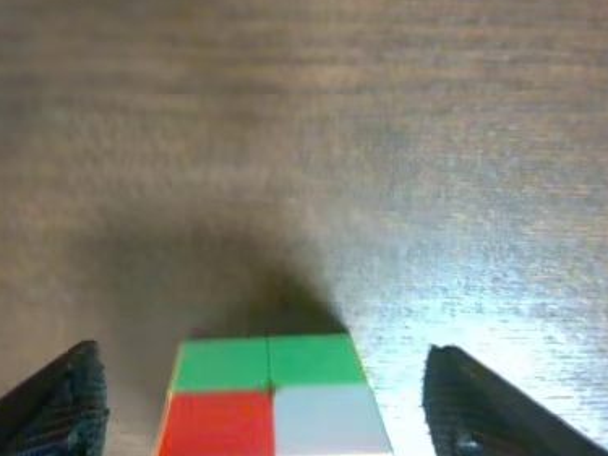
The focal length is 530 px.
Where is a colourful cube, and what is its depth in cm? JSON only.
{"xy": [269, 411], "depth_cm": 11.8}
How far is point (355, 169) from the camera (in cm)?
14.3
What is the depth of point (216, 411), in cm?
11.8
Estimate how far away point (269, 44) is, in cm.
13.5
